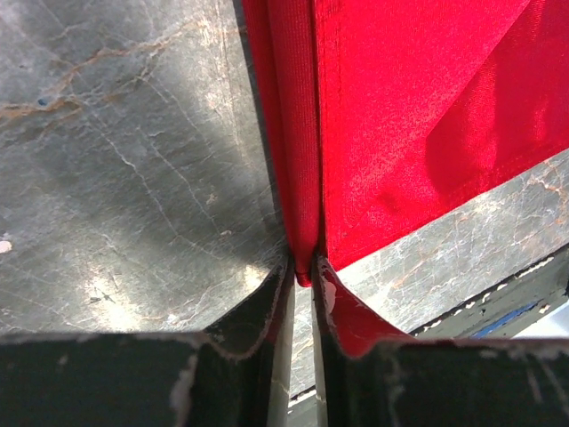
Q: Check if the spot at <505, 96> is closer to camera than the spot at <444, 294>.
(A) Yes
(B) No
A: A
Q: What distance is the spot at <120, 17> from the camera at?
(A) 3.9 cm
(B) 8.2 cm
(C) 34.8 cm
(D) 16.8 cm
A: B
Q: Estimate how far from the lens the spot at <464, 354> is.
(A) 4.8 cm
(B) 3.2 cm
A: B
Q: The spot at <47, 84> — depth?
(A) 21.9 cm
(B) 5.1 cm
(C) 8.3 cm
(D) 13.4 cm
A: C
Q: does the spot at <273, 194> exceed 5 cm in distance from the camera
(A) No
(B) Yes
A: B
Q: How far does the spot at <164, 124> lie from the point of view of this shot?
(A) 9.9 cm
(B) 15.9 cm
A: A
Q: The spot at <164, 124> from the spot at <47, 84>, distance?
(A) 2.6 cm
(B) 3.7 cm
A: A
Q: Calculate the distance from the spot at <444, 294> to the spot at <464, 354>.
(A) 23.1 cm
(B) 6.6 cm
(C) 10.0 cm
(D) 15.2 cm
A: A
